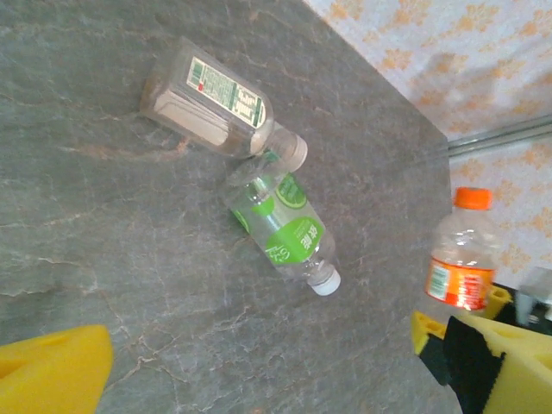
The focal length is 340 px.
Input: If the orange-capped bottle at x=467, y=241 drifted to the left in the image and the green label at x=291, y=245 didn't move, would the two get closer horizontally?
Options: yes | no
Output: yes
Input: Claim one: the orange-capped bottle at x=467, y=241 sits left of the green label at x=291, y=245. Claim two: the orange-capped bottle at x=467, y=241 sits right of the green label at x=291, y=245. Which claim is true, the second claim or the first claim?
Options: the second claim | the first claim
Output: the second claim
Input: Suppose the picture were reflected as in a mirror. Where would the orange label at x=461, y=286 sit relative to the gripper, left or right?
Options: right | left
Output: left
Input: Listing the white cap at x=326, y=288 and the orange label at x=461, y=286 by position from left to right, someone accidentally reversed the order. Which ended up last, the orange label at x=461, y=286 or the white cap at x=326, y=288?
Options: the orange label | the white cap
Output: the white cap
